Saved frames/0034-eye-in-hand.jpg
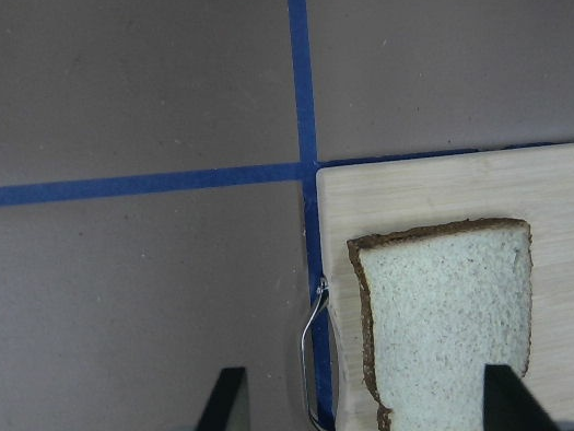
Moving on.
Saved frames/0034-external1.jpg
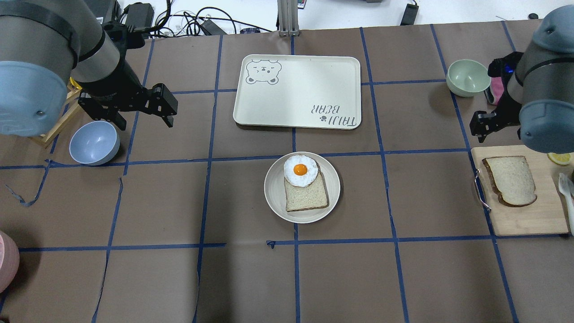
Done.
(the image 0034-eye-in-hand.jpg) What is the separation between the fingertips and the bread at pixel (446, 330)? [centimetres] roughly 14.8 cm
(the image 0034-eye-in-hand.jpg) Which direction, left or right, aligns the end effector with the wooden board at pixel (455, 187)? right
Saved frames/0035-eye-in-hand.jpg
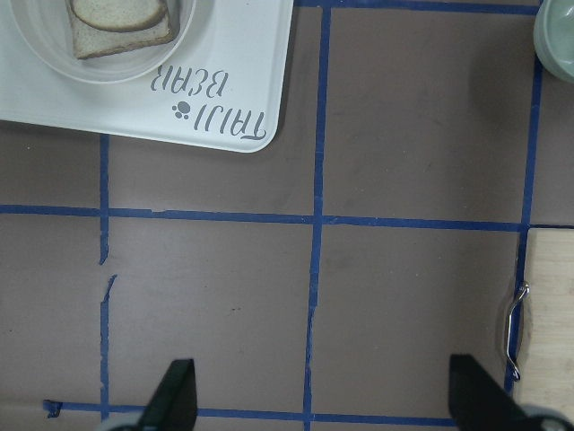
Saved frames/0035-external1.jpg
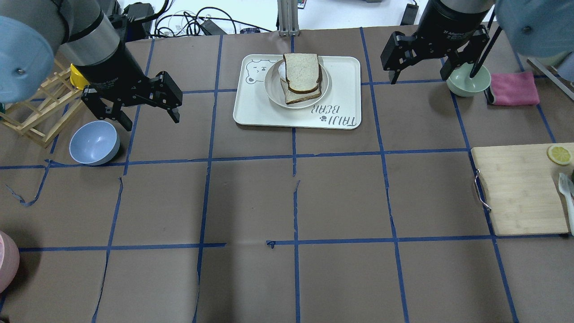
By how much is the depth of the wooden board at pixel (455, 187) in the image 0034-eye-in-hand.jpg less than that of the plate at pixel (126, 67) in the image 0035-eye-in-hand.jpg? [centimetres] 16.7 cm
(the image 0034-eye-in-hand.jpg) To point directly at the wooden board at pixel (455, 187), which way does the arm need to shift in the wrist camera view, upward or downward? up
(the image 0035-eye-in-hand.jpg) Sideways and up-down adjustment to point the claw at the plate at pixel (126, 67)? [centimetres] 19.6 cm to the left, then 19.5 cm up
